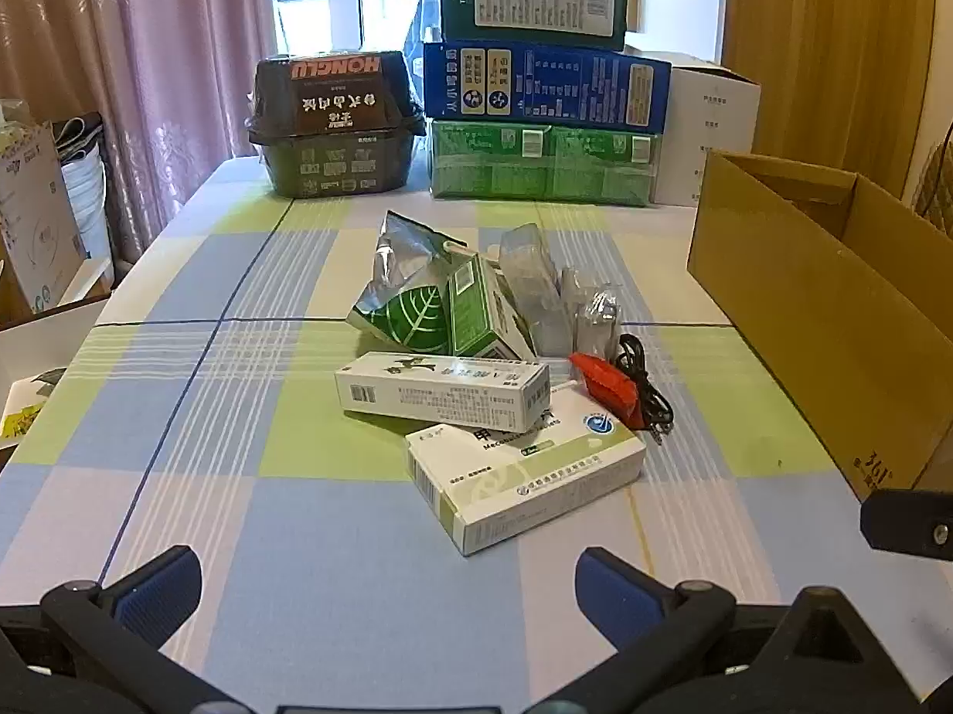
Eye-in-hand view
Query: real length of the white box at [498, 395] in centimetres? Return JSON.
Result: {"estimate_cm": 12.9}
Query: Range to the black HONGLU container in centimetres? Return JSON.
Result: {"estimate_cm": 57.3}
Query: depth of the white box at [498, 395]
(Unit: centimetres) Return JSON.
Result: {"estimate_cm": 29.6}
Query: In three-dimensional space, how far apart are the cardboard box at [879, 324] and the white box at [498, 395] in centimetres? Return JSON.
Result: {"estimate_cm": 24.7}
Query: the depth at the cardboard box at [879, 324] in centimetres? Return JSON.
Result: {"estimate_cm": 25.3}
